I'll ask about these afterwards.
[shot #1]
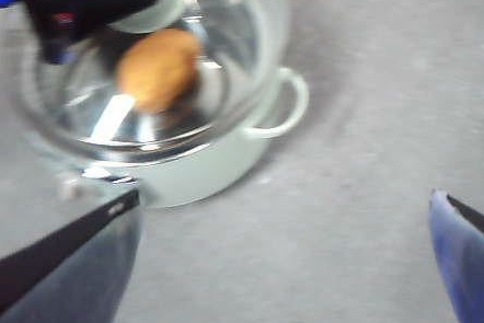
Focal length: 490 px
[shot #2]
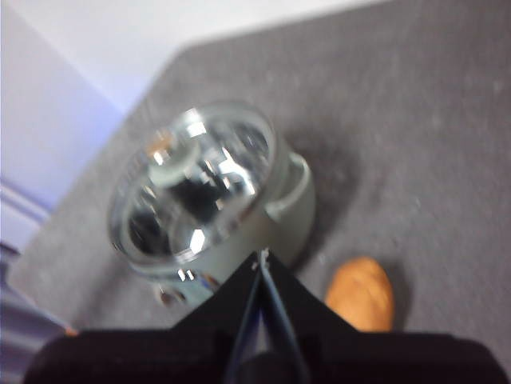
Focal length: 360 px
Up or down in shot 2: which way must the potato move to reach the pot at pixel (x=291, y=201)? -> up
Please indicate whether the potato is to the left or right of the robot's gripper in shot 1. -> left
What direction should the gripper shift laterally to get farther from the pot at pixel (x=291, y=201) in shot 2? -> left
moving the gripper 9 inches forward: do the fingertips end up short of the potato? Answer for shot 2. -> no
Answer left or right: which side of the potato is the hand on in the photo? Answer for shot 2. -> left
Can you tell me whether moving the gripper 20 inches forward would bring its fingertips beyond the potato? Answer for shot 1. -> yes
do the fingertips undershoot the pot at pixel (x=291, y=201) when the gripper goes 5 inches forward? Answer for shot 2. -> yes
